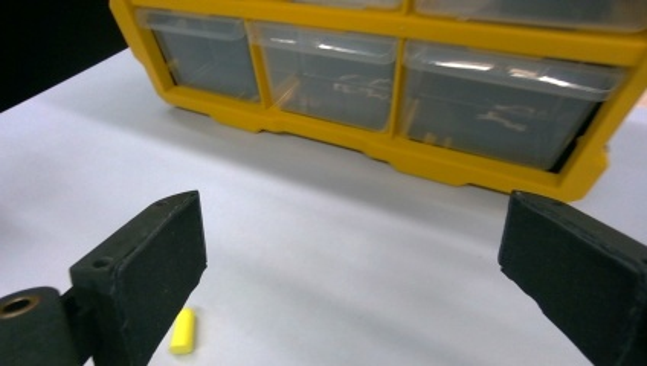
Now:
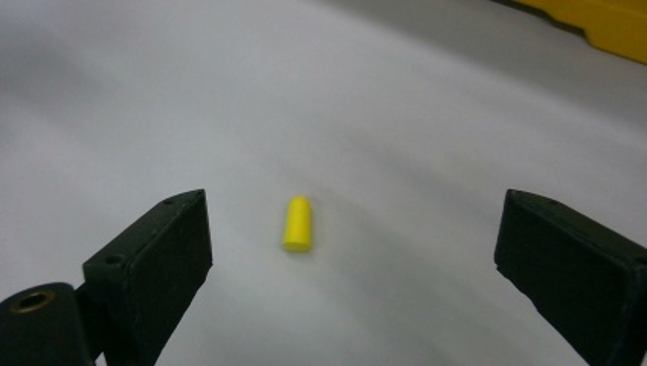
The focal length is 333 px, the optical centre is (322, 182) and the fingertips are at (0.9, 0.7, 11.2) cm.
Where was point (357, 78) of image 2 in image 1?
[239, 211]
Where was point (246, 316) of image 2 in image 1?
out of view
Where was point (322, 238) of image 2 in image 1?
[205, 338]
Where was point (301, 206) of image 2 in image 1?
[187, 316]
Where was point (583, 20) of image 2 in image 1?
[386, 156]
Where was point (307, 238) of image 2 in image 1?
[191, 341]
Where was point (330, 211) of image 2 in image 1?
[213, 315]
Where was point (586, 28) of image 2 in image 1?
[390, 161]
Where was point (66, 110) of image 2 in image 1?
out of view
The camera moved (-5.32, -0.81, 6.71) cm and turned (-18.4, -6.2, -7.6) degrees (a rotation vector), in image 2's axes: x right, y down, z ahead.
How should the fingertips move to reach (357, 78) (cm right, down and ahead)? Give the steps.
Same point in image 1: (239, 211)
Lens distortion: small
Without the rotation = (239, 211) rotated by (18.4, 6.2, 7.6) degrees = (279, 94)
Shift in x = 279 − 357 = -78 px
Pixels from centre = 279 − 322 = -43 px
Depth = (focal length × move right − pixels from centre × move ahead) / shift = (333 × (-5.32) − (-43) × 6.71) / (-78) = (-1771.56 − (-288.53)) / (-78) = -1483.03 / (-78) = 19.0 cm
Right of the camera = (x − centre x) × depth / focal length = (357 − 322) × 19.0 / 333 = 2.0 cm
Down from the camera = (y − centre y) × depth / focal length = (78 − 182) × 19.0 / 333 = -5.9 cm
From the fingertips = (right, down, depth) − fingertips = (2.0, -5.9, 19.0) − (0.9, 0.7, 11.2) = (1.1, -6.6, 7.8) cm
Would closing now pinch that exact spot? no
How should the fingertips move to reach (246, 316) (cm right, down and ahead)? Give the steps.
Same point in image 1: out of view, so can't triangulate
Estimated depth ≈ 13.6 cm
Right of the camera = (x − centre x) × depth / focal length = (246 − 322) × 13.6 / 333 = -3.1 cm
Down from the camera = (y − centre y) × depth / focal length = (316 − 182) × 13.6 / 333 = 5.5 cm
From the fingertips = (right, down, depth) − fingertips = (-3.1, 5.5, 13.6) − (0.9, 0.7, 11.2) = (-4.0, 4.8, 2.4) cm
Would closing now pinch that exact spot? no
